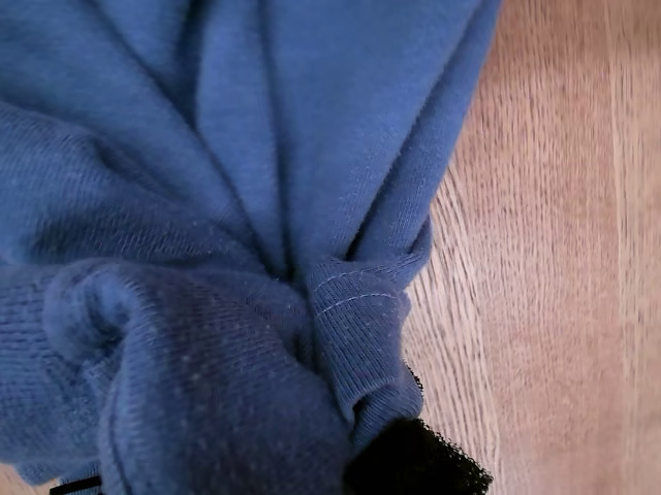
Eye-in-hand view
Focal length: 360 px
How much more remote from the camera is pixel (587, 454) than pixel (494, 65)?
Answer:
8.2 centimetres
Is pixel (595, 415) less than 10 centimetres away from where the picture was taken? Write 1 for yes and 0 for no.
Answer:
0
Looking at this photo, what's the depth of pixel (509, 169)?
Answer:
16.6 centimetres
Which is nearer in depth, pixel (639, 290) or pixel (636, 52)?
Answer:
pixel (636, 52)
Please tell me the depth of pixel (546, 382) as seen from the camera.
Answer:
20.7 centimetres
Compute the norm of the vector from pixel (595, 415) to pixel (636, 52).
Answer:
20.2 centimetres
